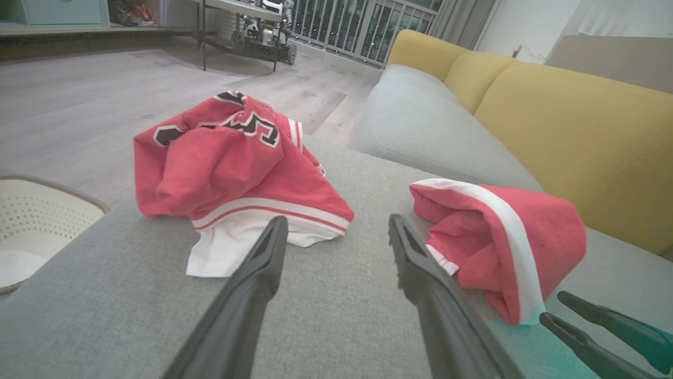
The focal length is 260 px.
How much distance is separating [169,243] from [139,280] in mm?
40

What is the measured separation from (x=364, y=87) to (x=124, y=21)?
2203 mm

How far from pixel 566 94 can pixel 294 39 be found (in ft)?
12.626

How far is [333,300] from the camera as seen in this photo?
0.223 metres

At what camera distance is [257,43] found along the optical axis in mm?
2569

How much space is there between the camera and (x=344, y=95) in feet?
7.829

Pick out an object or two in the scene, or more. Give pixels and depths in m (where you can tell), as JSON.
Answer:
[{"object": "jersey", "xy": [231, 158], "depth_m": 0.181}, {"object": "cream perforated basket", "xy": [42, 220]}]

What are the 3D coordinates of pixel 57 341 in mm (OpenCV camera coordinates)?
(-191, 96, 162)

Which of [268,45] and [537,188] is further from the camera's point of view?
[268,45]

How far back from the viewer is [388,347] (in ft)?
0.673

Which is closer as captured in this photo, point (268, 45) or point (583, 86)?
point (583, 86)

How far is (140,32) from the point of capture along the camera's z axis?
7.305 ft

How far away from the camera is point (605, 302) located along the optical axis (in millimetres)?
303

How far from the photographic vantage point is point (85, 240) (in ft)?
0.748

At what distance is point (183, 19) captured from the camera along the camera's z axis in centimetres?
211.0

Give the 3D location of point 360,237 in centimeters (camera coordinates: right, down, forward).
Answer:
(2.6, 4.0, 28.8)

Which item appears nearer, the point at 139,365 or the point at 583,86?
the point at 139,365

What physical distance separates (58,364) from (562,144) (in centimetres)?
112.1
